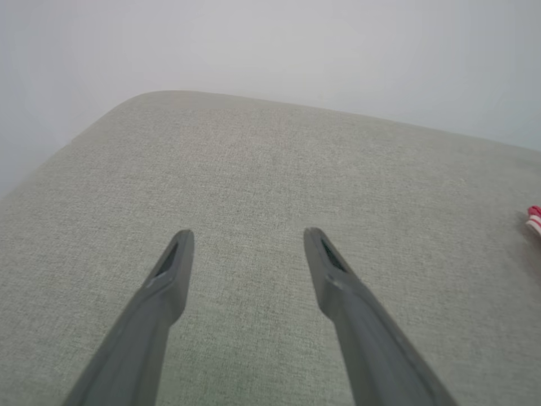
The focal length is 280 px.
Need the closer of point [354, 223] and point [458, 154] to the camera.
Point [354, 223].
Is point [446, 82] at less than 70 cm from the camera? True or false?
True.
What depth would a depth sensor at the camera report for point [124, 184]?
25.3 cm.
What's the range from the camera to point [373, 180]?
28.7 cm.
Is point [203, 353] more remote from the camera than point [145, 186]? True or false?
False.
